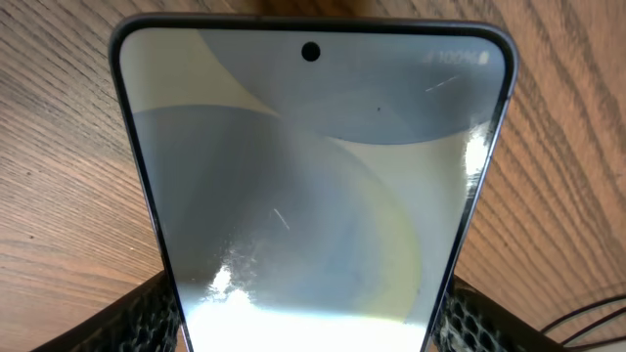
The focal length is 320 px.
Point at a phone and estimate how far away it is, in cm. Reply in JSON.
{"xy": [314, 122], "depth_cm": 6.2}
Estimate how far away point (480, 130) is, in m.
0.061
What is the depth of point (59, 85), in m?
0.110
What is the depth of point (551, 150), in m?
0.151
